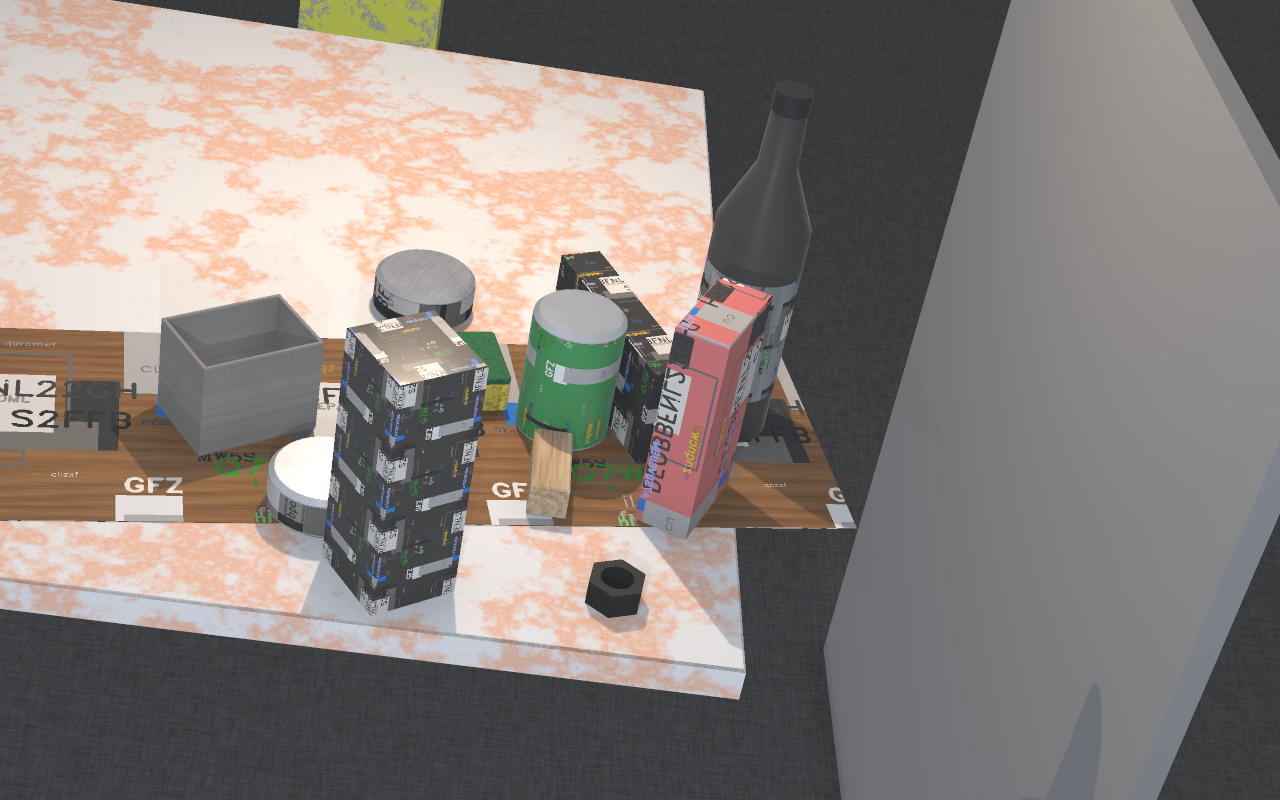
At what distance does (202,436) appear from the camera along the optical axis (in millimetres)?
1564

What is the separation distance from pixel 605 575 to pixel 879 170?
2445 mm

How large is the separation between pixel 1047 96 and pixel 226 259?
79.3cm

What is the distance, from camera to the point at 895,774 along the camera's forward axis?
7.350 feet

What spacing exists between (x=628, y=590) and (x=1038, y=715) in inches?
18.31

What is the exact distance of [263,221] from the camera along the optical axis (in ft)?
6.130

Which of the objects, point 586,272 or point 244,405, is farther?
point 586,272

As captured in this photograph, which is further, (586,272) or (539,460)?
(586,272)

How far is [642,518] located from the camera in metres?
1.596

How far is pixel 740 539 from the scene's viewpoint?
9.401 feet

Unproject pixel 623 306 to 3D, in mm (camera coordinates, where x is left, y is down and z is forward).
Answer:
(13, -75, 1684)

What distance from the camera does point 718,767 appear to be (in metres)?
2.491

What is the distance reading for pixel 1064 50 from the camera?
1.975 meters

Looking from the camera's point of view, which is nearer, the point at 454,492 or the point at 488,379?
the point at 454,492

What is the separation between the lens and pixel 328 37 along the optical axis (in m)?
2.194

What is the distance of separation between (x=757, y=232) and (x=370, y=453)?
371 millimetres

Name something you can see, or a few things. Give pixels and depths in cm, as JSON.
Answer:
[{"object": "block", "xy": [550, 473], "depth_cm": 158.3}, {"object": "box", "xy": [702, 406], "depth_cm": 152.5}]

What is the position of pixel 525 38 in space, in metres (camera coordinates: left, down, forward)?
(0.222, -0.701, 4.064)
